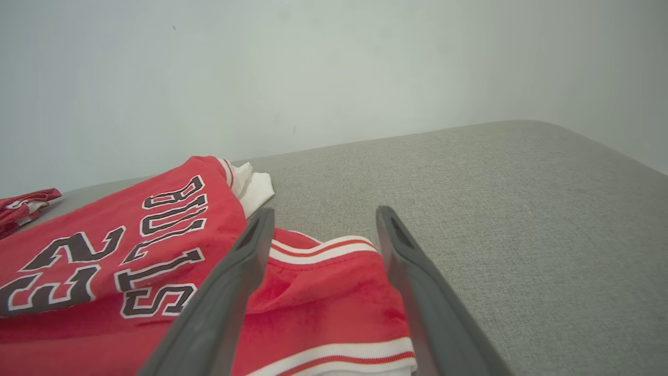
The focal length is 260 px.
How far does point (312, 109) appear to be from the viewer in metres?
0.579

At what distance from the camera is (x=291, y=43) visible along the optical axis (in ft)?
1.677

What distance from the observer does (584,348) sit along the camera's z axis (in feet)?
0.456

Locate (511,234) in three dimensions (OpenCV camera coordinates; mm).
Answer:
(149, 22, 211)

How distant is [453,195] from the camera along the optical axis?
26.2 centimetres

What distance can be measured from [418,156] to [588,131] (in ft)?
1.794

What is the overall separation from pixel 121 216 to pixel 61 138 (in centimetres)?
66.7

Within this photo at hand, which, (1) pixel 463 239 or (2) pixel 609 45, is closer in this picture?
(1) pixel 463 239

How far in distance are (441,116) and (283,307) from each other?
56.3 centimetres

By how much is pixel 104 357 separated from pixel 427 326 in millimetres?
220

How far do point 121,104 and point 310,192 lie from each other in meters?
0.593

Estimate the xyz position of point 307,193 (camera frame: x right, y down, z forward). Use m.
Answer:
(-0.032, -0.018, 0.308)

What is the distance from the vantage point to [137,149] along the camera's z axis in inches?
25.26

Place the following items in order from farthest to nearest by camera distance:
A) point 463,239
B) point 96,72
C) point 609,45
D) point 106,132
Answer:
1. point 106,132
2. point 96,72
3. point 609,45
4. point 463,239

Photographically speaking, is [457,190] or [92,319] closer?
[92,319]

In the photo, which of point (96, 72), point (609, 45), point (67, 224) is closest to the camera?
point (67, 224)

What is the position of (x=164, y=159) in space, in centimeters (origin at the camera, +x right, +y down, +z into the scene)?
(-44.2, -12.8, 65.4)

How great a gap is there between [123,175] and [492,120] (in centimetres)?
95.2

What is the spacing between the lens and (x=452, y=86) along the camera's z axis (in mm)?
542

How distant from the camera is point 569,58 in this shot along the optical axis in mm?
498

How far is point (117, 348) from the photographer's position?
171 mm

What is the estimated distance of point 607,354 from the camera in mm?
134

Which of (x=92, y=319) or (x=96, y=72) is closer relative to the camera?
(x=92, y=319)
